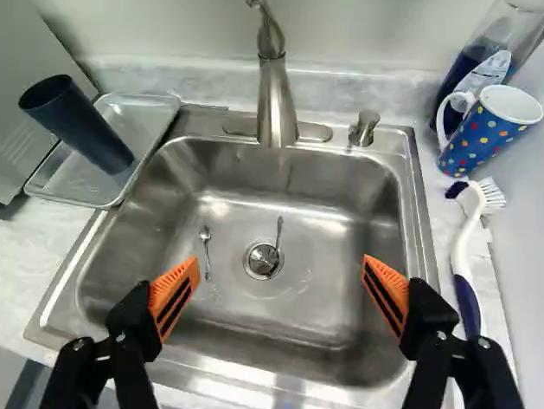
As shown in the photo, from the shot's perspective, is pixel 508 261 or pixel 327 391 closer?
pixel 327 391

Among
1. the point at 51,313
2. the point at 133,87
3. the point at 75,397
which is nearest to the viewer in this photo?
the point at 75,397

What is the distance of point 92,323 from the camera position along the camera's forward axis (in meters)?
0.31

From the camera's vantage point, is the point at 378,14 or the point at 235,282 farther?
the point at 235,282

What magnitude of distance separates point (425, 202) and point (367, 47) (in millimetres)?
319

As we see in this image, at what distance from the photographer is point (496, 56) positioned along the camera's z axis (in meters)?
0.28

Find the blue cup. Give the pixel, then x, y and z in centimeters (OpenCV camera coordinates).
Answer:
[77,125], at (-32.3, -13.1, 34.9)

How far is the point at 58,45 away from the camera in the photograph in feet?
1.44

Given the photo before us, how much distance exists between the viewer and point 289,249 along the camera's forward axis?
55.5cm

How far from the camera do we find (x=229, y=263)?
549mm

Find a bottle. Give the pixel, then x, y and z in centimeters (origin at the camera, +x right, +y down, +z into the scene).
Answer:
[480,74], at (32.4, -20.2, 30.5)

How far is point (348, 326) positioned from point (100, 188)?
60.2cm

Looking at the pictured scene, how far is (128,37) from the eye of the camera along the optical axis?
47.9 cm

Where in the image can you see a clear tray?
(77, 181)

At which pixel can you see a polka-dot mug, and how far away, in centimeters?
(486, 137), 29.3 centimeters

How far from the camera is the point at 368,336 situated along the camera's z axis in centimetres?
35.9

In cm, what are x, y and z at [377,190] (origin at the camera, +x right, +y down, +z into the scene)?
(22.9, -3.1, 43.9)

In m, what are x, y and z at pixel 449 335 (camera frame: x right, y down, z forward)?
(0.092, 0.068, 0.099)

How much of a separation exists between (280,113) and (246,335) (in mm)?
443

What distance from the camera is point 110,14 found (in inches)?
17.39

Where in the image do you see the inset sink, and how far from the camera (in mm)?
(327, 244), 546 mm

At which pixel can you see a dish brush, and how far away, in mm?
(463, 250), 293 mm

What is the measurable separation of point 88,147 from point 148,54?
282 millimetres
